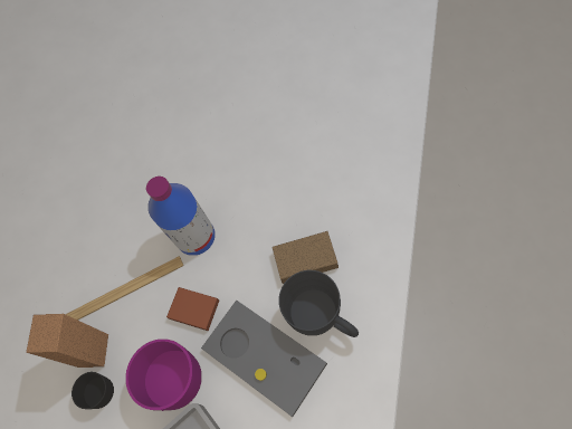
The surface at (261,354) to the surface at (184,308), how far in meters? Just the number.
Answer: 0.13
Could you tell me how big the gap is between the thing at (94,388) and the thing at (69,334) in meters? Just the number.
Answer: 0.01
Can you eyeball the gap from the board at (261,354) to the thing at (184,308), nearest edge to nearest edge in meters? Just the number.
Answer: 0.01
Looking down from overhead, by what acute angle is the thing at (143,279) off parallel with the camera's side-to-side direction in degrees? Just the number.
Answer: 27
